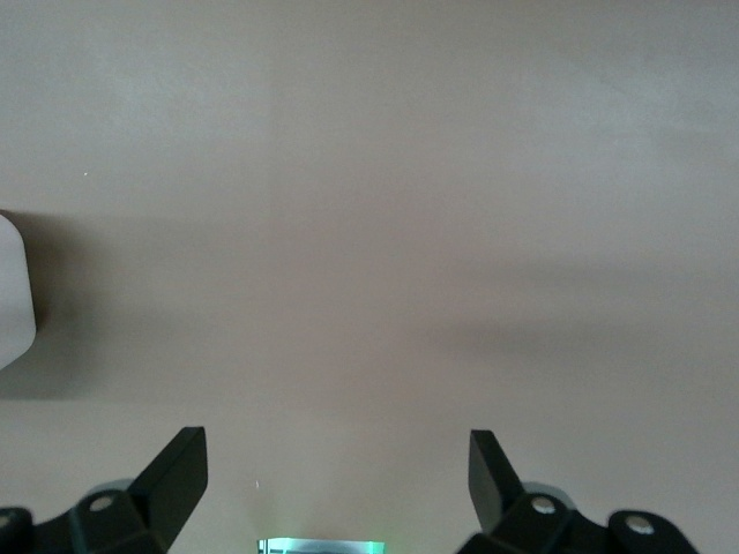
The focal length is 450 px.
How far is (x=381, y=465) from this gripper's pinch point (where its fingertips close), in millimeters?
525

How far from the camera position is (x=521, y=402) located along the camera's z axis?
24.40 inches

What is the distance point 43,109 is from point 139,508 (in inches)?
22.54

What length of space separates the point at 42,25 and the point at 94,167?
0.512ft

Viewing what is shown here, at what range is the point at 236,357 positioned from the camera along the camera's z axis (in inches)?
23.56

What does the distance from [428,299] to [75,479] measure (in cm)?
57.6

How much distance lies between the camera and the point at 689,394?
0.619 metres

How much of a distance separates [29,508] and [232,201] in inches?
22.03

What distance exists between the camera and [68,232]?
0.552 meters

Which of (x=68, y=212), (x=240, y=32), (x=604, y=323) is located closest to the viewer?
(x=240, y=32)

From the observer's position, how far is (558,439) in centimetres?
63.6

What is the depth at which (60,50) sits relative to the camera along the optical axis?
1.637 ft

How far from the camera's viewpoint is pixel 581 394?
0.617 meters

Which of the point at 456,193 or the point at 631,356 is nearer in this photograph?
the point at 456,193

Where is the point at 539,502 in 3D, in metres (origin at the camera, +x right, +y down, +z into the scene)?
(0.041, 0.055, 0.109)

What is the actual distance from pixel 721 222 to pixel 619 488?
404 mm

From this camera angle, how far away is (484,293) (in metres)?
0.579

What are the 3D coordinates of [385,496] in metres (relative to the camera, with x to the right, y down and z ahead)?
(0.019, 0.323, 0.659)

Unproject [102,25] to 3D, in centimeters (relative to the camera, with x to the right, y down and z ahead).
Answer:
(-30.1, -28.2, 49.3)

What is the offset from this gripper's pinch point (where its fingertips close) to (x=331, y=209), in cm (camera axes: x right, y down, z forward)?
(-3.9, -14.5, 38.5)

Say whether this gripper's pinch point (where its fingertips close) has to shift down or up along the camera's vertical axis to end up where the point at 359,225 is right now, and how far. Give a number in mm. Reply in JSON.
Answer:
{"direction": "up", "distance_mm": 126}

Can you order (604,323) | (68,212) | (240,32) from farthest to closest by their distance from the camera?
(604,323), (68,212), (240,32)

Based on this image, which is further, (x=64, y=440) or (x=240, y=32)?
(x=64, y=440)

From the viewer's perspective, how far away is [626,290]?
0.579 meters

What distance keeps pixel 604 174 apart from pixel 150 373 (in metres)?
0.641

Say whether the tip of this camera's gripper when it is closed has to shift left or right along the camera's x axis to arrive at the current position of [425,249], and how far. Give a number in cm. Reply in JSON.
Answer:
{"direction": "right", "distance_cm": 7.7}
